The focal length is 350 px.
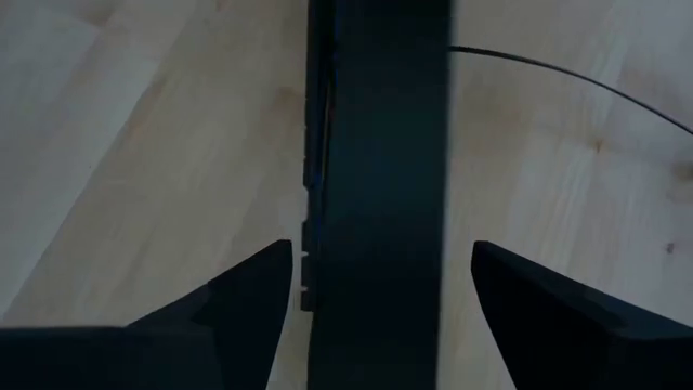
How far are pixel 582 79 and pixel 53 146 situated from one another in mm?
314

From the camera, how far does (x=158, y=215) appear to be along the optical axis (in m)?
0.188

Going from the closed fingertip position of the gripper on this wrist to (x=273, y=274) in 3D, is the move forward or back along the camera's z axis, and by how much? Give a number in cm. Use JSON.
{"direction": "back", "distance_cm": 2.3}

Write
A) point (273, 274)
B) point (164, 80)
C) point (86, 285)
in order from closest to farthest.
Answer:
point (273, 274) → point (86, 285) → point (164, 80)

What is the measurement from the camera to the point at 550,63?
218 mm

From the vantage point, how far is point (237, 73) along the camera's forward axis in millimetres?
208

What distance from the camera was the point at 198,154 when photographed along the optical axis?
196 mm

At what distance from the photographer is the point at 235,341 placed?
6.7 centimetres

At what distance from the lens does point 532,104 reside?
8.32 inches

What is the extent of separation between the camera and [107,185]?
0.190 m

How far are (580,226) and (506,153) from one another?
5.8 centimetres

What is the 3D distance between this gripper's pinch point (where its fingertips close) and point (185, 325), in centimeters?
6.4

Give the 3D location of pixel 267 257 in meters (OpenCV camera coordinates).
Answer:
(-0.021, 0.015, 0.090)

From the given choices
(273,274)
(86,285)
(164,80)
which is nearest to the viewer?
(273,274)

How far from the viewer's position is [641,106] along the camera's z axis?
0.214 m

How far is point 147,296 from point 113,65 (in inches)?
5.41

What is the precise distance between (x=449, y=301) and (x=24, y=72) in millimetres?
275

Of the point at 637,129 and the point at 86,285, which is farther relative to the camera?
the point at 637,129

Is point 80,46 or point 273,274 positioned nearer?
point 273,274

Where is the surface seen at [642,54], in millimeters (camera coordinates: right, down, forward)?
(187, -91, 222)

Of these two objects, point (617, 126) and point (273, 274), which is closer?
point (273, 274)

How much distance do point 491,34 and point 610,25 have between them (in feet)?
0.264

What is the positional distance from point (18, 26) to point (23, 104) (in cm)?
5.3

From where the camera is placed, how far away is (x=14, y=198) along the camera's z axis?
18.7 cm

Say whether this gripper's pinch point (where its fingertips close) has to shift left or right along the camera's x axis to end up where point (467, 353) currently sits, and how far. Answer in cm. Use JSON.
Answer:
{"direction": "right", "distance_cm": 4.9}

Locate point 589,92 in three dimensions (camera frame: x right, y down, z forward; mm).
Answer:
(147, -64, 215)

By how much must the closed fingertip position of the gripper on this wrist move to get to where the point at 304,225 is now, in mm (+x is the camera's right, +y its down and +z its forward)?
(-35, -3, 79)
